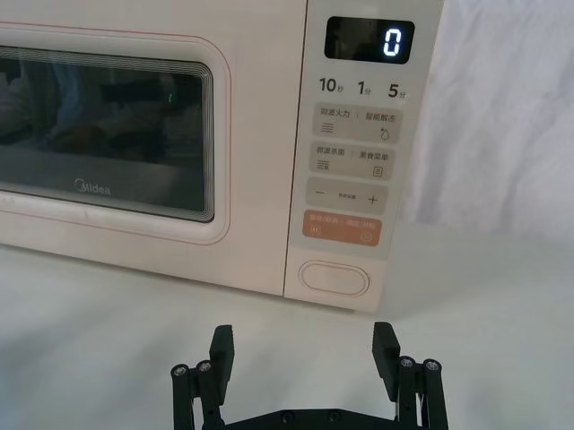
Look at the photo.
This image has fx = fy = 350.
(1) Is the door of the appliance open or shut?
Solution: The door is shut.
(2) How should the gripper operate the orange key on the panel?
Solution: Press it gently with a closed fingertip.
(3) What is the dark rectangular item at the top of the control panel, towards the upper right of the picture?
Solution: A digital display
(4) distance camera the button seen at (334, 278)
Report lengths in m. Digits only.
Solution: 0.291
